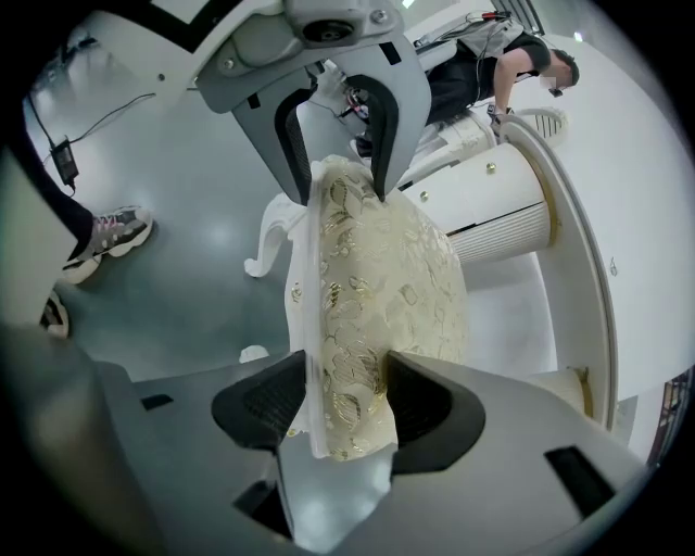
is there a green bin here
no

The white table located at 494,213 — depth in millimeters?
roughly 346 mm

